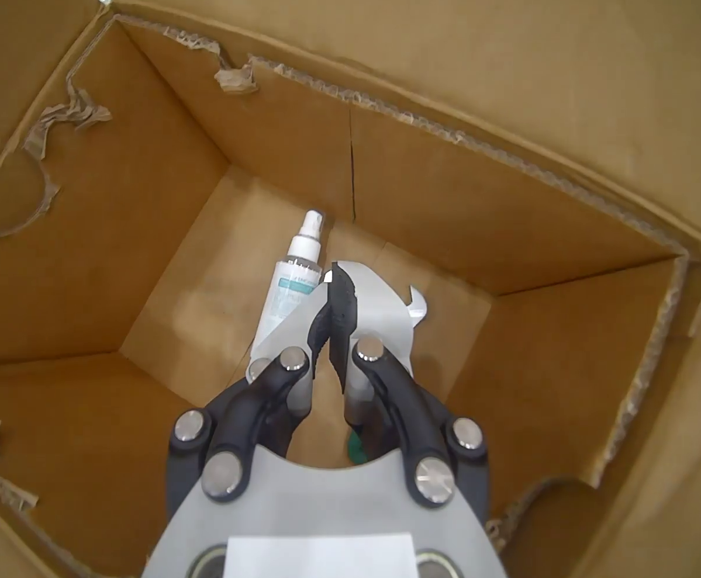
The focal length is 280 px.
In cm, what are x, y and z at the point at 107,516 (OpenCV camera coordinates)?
(-11.9, 11.2, 12.1)

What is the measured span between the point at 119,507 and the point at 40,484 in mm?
39

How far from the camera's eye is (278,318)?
0.233 metres

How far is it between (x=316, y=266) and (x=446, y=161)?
14.7cm

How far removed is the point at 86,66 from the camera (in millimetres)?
131

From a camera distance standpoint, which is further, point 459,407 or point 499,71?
point 459,407

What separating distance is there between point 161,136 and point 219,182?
8.1 cm

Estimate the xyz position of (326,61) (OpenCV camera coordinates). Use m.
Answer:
(-0.010, -0.091, 0.108)

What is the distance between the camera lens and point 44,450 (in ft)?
0.425

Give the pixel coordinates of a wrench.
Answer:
(418, 311)

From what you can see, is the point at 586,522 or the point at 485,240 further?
the point at 485,240

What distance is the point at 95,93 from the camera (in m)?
0.142

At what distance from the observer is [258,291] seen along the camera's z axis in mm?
262

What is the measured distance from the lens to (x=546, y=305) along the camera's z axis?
0.173 metres

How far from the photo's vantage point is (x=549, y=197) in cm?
11.2

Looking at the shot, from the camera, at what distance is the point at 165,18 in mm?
124

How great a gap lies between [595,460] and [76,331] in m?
0.327

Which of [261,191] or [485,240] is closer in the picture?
[485,240]
